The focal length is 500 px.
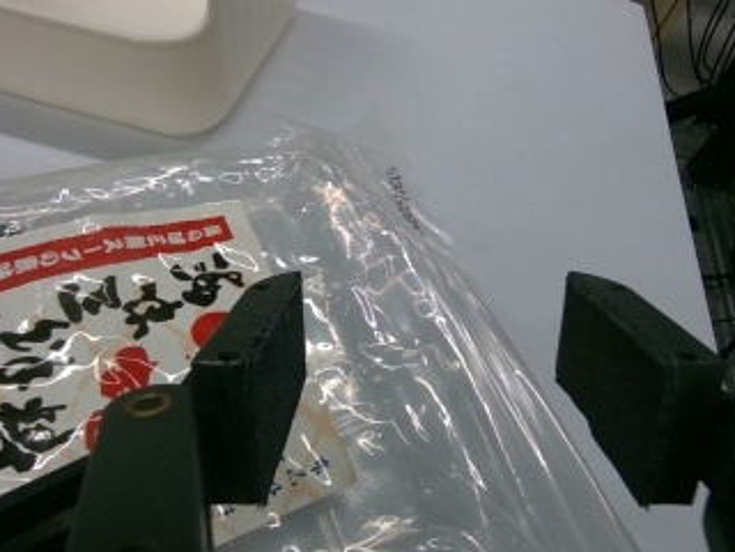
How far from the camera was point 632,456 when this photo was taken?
0.243ft

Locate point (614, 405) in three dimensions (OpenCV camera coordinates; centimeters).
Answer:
(4.0, 2.1, 7.9)

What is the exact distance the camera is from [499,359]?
6.70 inches

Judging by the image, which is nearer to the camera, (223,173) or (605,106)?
(223,173)

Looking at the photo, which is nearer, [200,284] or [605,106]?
[200,284]

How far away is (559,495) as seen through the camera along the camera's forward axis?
0.15 meters

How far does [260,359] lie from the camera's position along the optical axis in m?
0.07

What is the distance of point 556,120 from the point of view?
254 mm

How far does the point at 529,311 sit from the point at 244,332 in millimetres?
134

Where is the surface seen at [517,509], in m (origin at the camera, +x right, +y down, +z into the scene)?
(0.044, 0.069, 0.144)

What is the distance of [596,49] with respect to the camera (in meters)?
0.30

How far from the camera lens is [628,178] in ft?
0.77

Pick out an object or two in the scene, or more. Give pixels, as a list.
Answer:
- clear seaweed bag [115,346]
- clear crinkled plastic bag [400,346]

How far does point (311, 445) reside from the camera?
12.9 cm

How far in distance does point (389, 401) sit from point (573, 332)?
0.262 ft

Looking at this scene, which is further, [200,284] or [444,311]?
[444,311]

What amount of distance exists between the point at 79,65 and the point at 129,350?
11.4 centimetres

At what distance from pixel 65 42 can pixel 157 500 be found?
0.18 m
